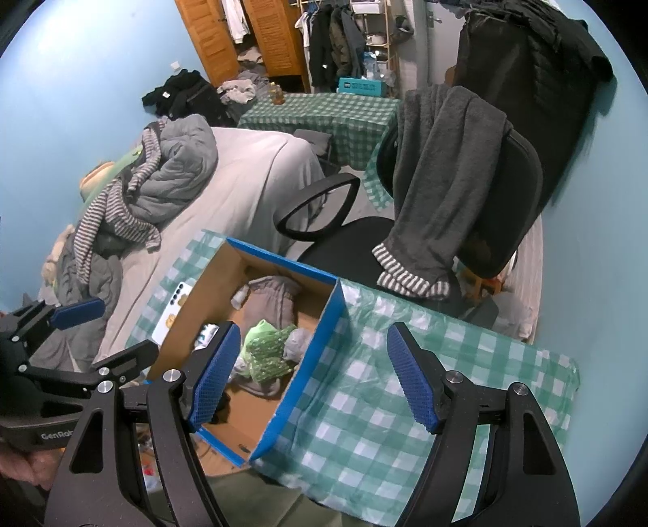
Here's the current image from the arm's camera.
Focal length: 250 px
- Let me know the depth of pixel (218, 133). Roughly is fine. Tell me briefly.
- About 1.4 m from the camera.
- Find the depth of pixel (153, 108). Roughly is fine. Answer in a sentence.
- Pixel (153, 108) sits about 1.5 m away.
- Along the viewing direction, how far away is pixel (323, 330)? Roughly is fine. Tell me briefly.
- Somewhere near 0.4 m.
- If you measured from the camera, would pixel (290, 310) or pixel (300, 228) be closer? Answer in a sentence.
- Pixel (290, 310) is nearer.
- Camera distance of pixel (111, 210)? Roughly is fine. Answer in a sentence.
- It's about 0.9 m away.
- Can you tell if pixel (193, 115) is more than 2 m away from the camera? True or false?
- false
